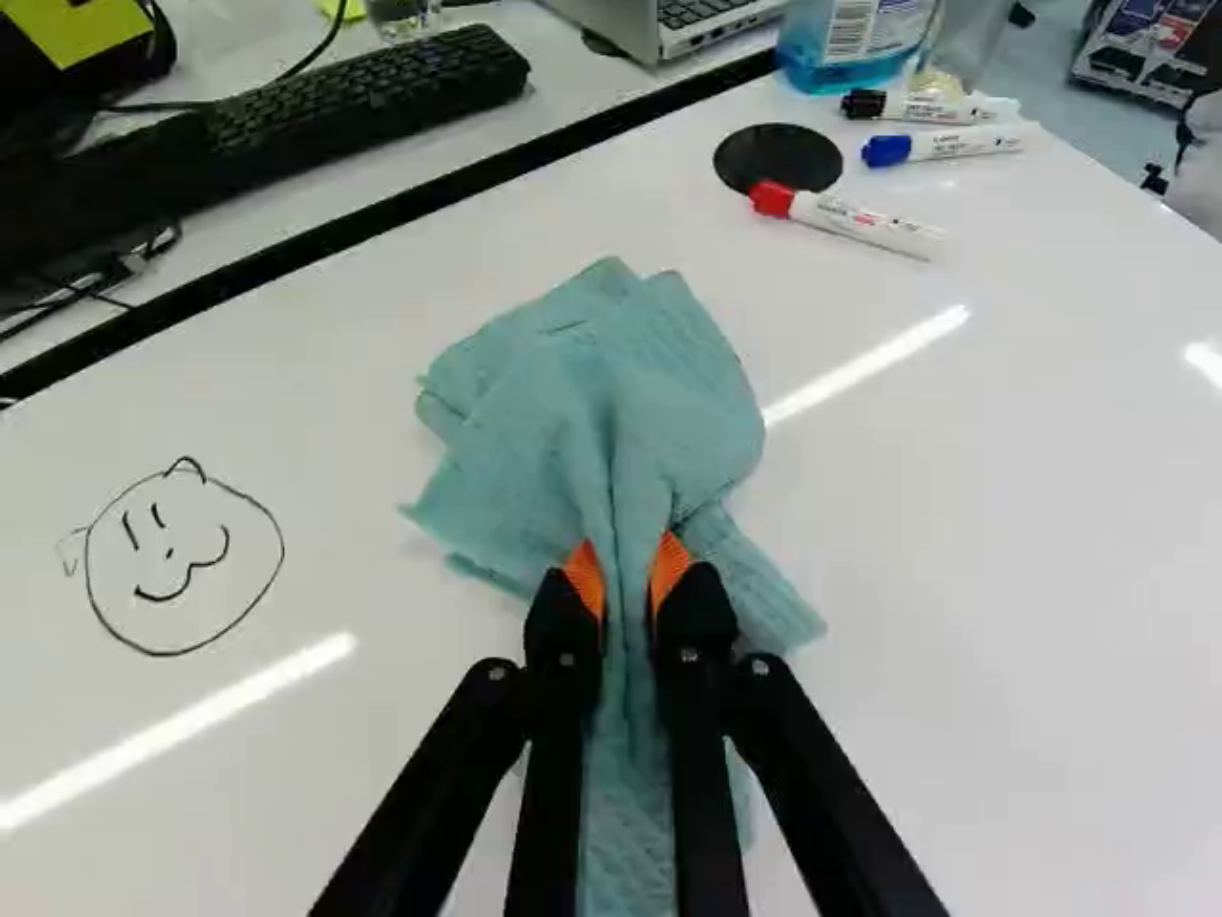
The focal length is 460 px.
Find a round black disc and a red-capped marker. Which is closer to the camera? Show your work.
Round black disc: pixel (787, 153), depth: about 32.6 cm
Red-capped marker: pixel (825, 211), depth: about 28.2 cm
Comparison: 28.2 < 32.6
Answer: red-capped marker
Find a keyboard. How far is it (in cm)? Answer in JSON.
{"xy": [312, 109], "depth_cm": 33.3}
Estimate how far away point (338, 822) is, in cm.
17.4
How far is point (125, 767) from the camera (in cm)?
18.5
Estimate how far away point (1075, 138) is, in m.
1.506
